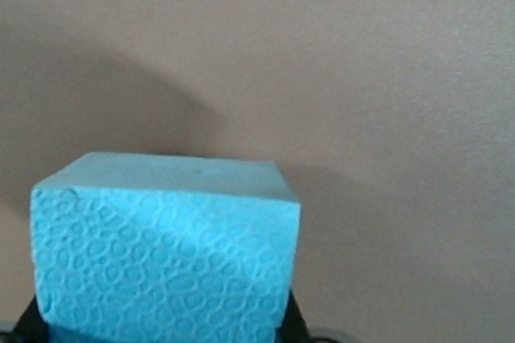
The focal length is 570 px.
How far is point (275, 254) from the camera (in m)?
0.124
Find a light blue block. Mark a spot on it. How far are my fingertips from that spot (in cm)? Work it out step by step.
Where the fingertips would meet: at (169, 315), depth ≈ 16.4 cm
Light blue block: at (162, 254), depth ≈ 12.4 cm
Forward = object depth - fingertip depth = 12.4 - 16.4 = -4.0 cm
Right of the fingertips ≈ 0.1 cm
Down from the fingertips ≈ -2.8 cm
Distance = √(forward² + right² + down²) = √((-4.0)² + 0.1² + (-2.8)²) = 4.9 cm
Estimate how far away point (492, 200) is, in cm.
21.5
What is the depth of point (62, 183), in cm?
12.5
